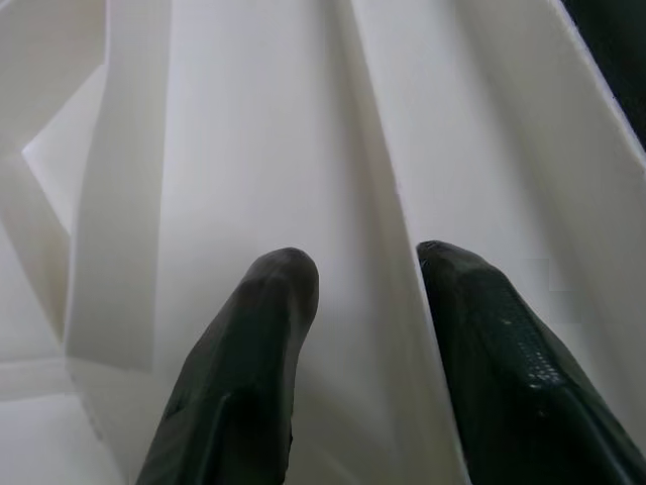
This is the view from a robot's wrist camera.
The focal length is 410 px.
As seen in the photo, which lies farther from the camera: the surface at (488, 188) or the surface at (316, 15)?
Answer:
The surface at (316, 15).
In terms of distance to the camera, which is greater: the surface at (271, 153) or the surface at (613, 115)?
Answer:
The surface at (271, 153).
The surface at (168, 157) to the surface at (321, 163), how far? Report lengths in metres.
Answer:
0.053 meters.
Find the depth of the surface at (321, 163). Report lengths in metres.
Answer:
0.137 meters.
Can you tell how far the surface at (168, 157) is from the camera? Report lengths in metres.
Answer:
0.139 meters.
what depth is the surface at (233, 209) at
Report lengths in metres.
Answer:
0.133 meters.
